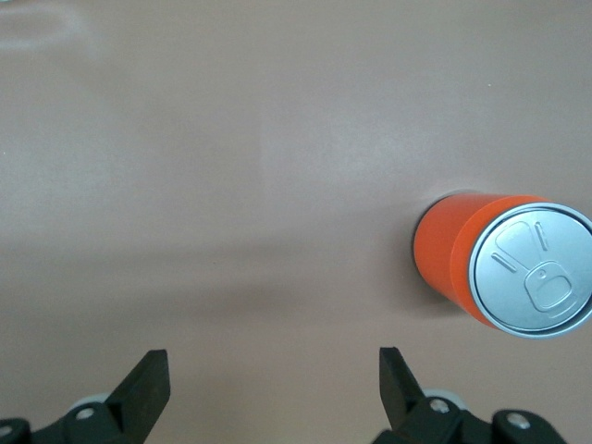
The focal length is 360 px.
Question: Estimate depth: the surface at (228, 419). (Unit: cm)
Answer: around 66.0 cm

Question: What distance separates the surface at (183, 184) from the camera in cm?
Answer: around 61.3 cm

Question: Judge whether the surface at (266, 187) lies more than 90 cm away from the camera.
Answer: nope

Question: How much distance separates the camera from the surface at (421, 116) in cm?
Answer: around 59.1 cm

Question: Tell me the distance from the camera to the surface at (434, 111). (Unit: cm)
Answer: around 59.0 cm

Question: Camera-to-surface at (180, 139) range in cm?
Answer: around 60.5 cm

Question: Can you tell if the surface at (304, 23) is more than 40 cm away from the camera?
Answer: yep

